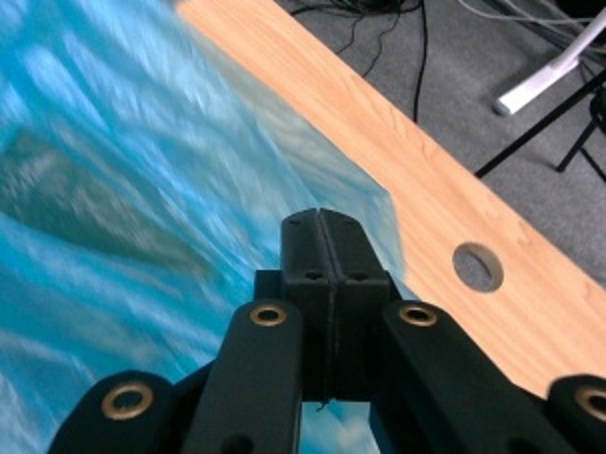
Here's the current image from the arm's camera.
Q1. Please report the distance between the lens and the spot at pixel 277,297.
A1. Approximately 8.9cm

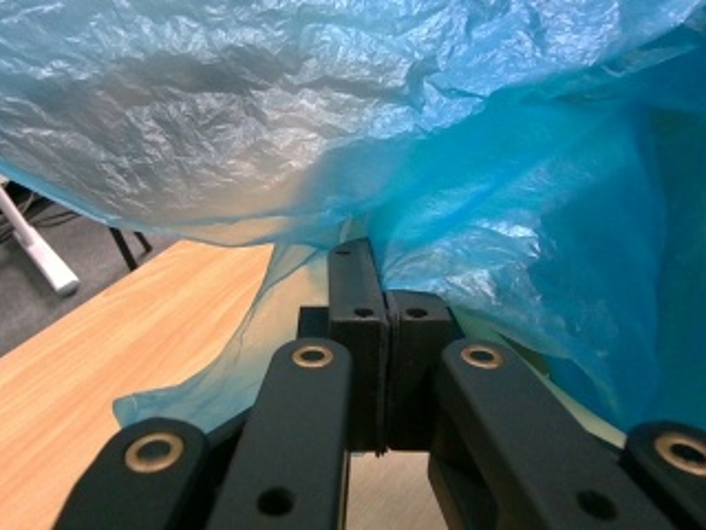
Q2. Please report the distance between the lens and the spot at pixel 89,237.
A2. Approximately 163.3cm

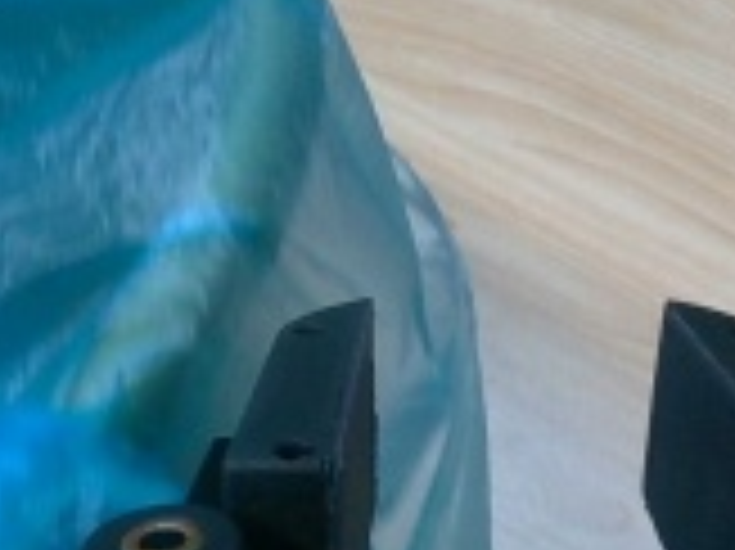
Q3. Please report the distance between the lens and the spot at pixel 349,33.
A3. Approximately 44.1cm

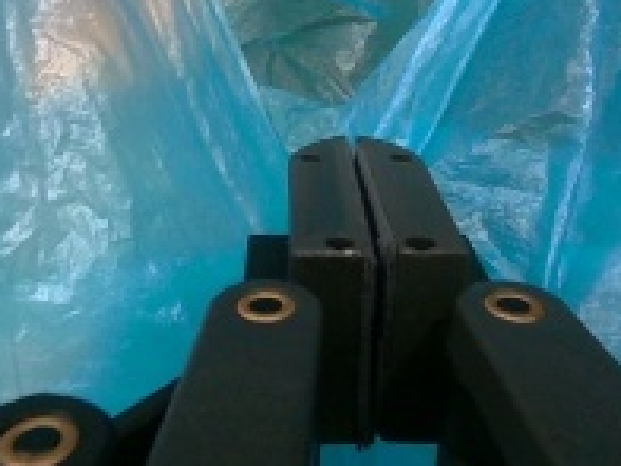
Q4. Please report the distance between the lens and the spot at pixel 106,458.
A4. Approximately 5.7cm

